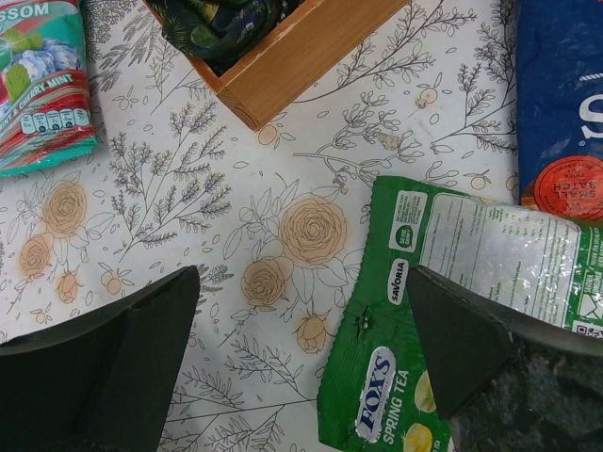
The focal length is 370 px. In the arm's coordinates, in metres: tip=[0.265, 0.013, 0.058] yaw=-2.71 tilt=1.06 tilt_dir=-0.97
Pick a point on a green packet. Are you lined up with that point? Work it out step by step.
Green packet: at (532, 261)
Spot straight below the gripper: (332, 279)
Offset right in the image ≈ 0.090 m
Offset up in the image ≈ 0.006 m
Image right, in the arm's axes = (cos(yaw), sin(yaw)) = (cos(-2.71), sin(-2.71)) = (-0.908, -0.418)
Image up, in the arm's axes = (-sin(yaw), cos(yaw)) = (0.418, -0.908)
Move = offset right × image right + offset up × image up = 0.090 × (-0.908, -0.418) + 0.006 × (0.418, -0.908) = (-0.079, -0.043) m
Target = tip + move = (0.265, 0.013) + (-0.079, -0.043) = (0.186, -0.030) m
Length of the move = √((-0.079)² + (-0.043)²) = 0.090 m
Lined up (within 0.02 m)? 0.090 ≥ 0.02, so no
